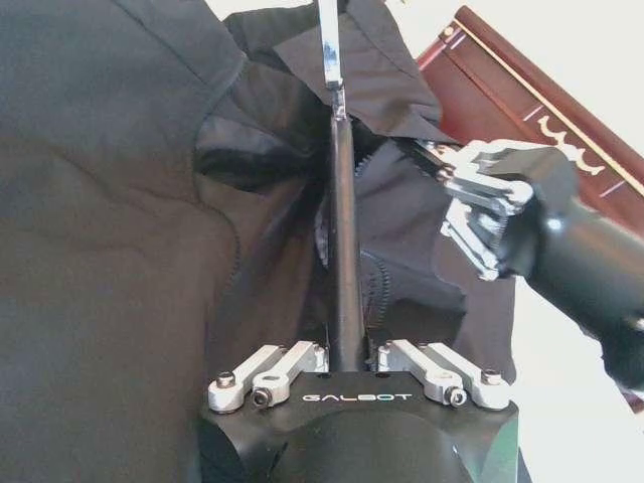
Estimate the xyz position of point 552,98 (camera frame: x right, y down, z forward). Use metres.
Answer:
(1.011, -0.655, 1.740)

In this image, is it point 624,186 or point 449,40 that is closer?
point 624,186

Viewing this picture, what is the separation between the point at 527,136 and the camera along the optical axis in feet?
5.824

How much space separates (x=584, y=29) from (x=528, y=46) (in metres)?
0.222

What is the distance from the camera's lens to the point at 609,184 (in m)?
1.531

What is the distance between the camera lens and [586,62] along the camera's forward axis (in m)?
1.725

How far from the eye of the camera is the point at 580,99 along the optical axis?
170.7 cm

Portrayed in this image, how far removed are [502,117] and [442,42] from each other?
0.585 metres

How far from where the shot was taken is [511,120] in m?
1.834

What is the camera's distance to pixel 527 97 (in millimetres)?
1803

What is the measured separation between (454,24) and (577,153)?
3.221 ft

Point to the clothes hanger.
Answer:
(342, 243)

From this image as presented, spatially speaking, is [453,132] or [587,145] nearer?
[587,145]

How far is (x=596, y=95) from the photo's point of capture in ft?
5.497

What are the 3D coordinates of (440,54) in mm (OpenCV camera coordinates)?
(625, -1031, 2125)

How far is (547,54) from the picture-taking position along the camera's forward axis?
183.0cm

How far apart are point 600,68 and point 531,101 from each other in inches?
11.03
